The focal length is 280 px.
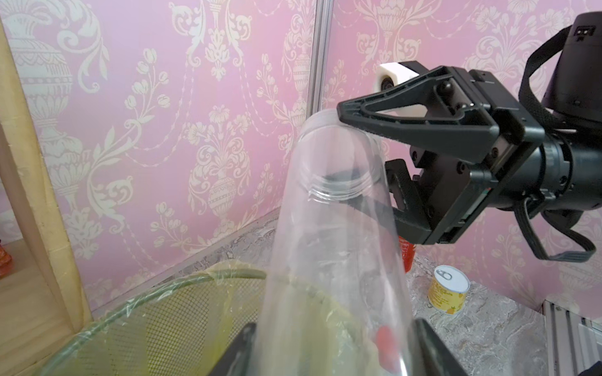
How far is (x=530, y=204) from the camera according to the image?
0.163 meters

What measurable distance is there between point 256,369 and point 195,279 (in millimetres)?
220

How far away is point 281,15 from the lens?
2.236 ft

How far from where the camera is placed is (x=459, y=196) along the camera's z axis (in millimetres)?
156

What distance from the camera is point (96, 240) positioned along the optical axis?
55.5cm

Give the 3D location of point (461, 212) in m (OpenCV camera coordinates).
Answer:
(0.100, 0.014, 0.164)

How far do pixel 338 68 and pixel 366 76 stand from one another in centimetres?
9.5

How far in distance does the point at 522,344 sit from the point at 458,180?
58.7cm

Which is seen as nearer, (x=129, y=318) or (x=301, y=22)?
(x=129, y=318)

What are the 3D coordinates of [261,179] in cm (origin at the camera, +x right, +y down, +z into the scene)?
(-10.7, -2.6, 83.3)

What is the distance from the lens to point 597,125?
156mm

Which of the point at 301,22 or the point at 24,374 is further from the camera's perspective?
the point at 301,22

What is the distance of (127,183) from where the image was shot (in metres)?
0.559

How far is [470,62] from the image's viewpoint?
0.579 meters

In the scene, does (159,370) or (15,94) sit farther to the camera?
(159,370)

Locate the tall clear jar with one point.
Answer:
(328, 275)

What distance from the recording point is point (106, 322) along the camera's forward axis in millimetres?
241

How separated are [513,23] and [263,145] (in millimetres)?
636
